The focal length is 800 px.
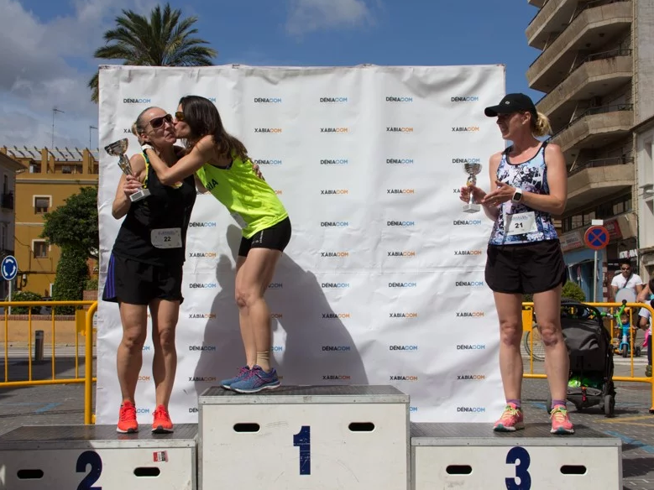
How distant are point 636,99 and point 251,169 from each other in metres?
38.8

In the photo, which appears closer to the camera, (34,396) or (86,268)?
(34,396)

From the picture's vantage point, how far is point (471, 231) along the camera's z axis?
20.8 feet

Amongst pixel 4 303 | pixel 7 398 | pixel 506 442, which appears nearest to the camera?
pixel 506 442

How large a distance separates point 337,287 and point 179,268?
59.0 inches

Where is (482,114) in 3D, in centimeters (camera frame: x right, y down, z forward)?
(122, -103, 632)

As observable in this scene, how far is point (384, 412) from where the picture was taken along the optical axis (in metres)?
4.62

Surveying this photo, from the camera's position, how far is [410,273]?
6.28 metres

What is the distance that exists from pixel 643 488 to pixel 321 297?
2590mm

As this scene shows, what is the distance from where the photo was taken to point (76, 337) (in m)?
8.58

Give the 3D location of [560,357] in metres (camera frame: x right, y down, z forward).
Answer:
(1.47, 0.71, 5.08)

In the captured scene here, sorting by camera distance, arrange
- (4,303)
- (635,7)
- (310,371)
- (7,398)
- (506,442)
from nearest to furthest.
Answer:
(506,442) → (310,371) → (4,303) → (7,398) → (635,7)

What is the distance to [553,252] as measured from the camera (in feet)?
16.6

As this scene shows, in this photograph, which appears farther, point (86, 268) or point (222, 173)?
point (86, 268)

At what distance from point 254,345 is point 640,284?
1287 centimetres

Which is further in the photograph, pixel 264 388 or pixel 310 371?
pixel 310 371

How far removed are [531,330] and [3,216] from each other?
56.4 meters

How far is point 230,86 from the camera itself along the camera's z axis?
6.24 metres

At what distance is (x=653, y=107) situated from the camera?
39991 millimetres

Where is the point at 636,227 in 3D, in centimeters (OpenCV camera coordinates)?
(1522, -85, 3968)

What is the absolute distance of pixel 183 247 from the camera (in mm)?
5168

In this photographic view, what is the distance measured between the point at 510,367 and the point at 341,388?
1102 mm

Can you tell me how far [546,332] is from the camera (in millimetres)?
5089
